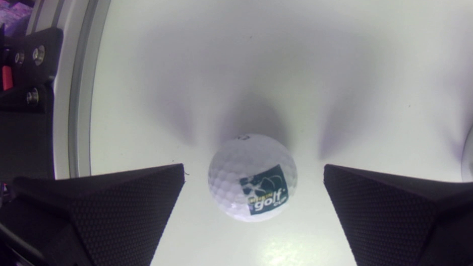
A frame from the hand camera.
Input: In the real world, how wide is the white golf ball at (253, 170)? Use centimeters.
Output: 3.9 centimeters
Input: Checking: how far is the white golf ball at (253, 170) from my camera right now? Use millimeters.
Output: 91 millimeters
